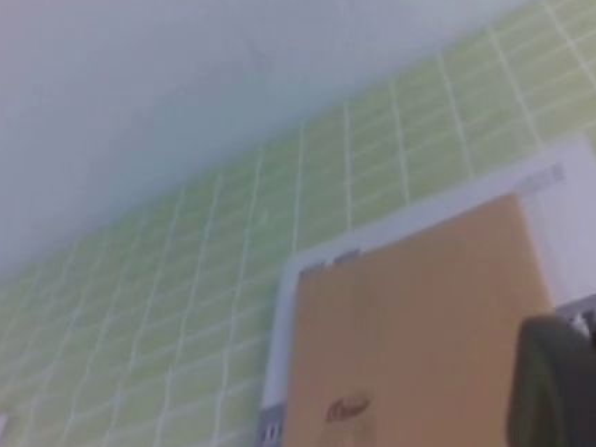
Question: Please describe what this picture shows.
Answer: The blurry picture shows a tan rectangular item on a flat white object, resting on a green surface with pale lines, with a dark gripper part at the lower right.

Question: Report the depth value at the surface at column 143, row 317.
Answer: 25.3 inches

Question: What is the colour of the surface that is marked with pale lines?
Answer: The surface is a muted green.

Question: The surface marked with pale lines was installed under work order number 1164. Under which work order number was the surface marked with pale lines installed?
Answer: It was installed under work order number 1164.

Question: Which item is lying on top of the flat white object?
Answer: A tan rectangular item

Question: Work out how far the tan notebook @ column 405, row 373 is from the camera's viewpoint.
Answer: 15.7 inches

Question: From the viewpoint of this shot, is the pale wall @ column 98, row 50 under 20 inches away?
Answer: no

